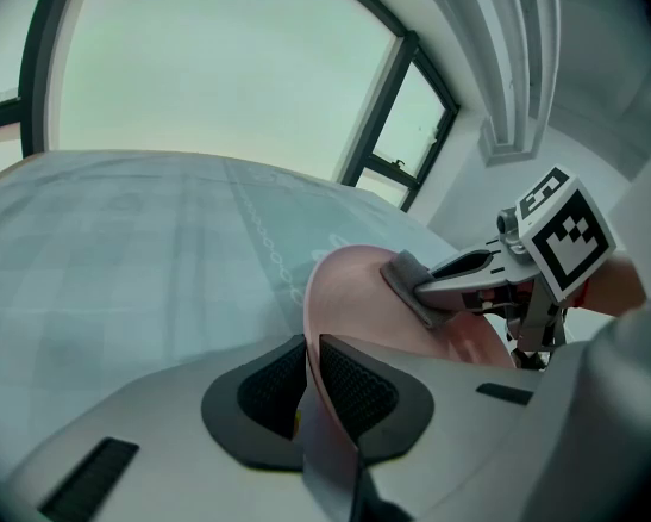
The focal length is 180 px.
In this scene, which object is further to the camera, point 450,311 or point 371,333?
point 450,311

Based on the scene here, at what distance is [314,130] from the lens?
854mm

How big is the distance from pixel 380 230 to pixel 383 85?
1085 mm

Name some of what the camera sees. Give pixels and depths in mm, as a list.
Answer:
- plate (367, 297): 178 mm
- cloth (413, 285): 205 mm

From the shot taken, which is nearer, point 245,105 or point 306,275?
point 306,275

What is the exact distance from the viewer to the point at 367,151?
3.356 feet

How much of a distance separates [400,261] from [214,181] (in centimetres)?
34.5

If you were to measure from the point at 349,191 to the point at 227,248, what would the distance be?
1.937 ft

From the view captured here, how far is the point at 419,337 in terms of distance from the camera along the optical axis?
16.7 cm

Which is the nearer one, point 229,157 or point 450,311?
point 450,311

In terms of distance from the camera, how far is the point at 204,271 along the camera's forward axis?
0.444 feet

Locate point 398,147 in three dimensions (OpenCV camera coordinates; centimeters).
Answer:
(58.4, -87.8, 120.7)

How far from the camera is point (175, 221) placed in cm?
16.3

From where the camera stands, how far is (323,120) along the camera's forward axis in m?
0.84

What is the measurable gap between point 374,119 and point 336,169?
40.3 cm

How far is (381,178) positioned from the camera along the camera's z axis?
4.471 feet

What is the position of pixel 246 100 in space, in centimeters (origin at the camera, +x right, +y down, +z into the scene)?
(-34.4, -71.4, 58.1)

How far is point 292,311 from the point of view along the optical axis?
5.70 inches
